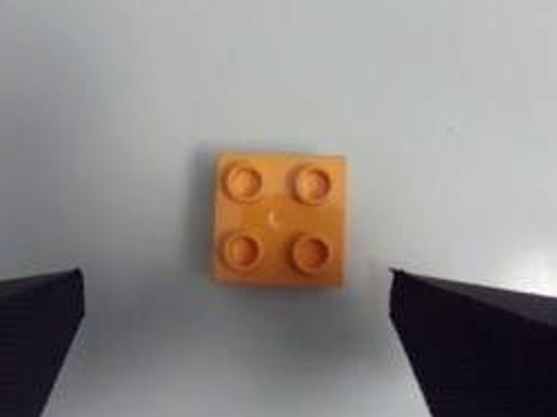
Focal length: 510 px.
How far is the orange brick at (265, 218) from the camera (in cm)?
12.2
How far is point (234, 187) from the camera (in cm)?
11.9
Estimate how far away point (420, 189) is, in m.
0.14
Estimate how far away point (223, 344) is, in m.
0.13
